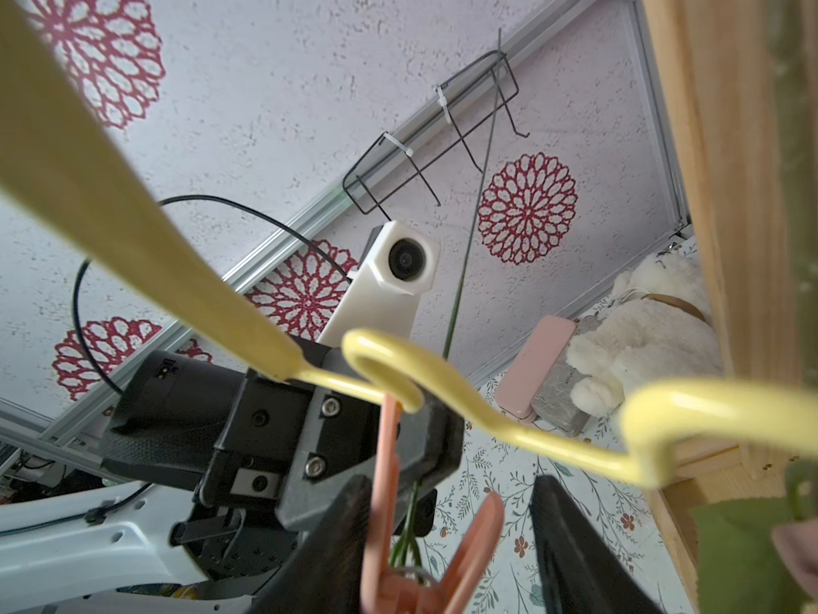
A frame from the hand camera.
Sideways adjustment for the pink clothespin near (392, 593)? 0.014 m to the left
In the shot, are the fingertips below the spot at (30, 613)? No
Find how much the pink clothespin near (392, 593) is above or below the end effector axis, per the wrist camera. 0.006 m down
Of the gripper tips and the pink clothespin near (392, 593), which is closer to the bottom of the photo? The pink clothespin near (392, 593)
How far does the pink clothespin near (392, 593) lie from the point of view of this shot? Approximately 0.080 m
